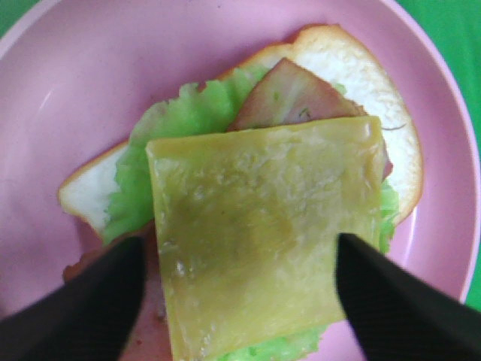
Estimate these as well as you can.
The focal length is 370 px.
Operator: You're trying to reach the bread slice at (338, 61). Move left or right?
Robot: Right
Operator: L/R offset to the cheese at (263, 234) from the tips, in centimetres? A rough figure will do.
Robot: Right by 1cm
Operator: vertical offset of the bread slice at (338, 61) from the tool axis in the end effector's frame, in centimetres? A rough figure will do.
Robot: Up by 6cm
